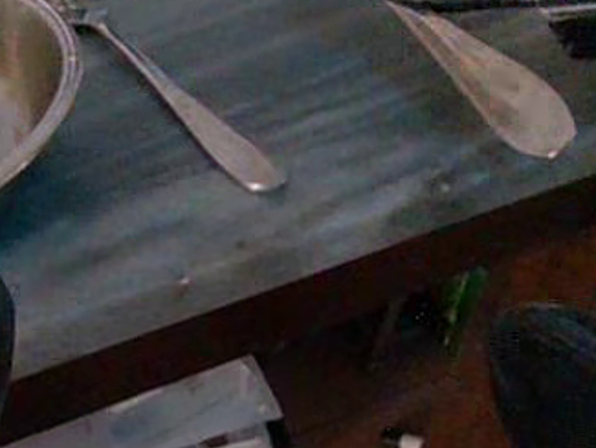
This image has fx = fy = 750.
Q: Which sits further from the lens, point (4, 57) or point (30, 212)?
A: Point (4, 57)
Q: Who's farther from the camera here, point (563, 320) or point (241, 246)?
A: Point (241, 246)
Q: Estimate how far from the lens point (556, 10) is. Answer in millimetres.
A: 199 millimeters
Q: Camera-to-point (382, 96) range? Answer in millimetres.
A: 252 millimeters
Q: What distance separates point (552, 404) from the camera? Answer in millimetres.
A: 89 millimeters
